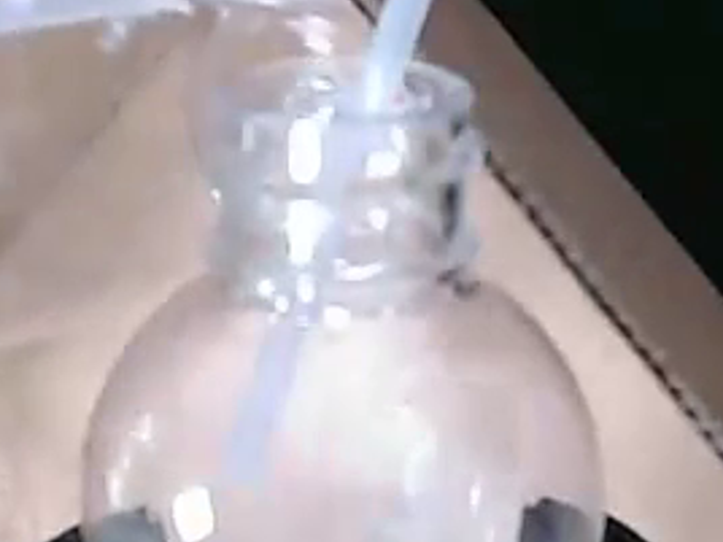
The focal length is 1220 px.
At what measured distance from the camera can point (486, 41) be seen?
14.9 cm

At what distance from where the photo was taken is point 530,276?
0.522 ft

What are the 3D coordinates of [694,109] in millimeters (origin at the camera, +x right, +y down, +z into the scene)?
(40, -19, 148)

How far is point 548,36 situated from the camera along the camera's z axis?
0.155m

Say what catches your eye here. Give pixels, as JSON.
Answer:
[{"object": "bottle", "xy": [333, 359]}]

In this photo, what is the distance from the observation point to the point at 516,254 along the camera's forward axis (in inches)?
6.29

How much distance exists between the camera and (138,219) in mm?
185

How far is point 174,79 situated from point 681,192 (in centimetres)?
7.2

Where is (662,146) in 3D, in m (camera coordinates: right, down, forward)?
(0.036, -0.015, 0.150)

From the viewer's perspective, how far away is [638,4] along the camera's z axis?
5.90 inches

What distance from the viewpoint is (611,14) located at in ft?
0.496

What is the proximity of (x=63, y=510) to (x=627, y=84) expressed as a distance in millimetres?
116

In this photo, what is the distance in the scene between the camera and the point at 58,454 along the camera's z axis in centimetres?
20.1
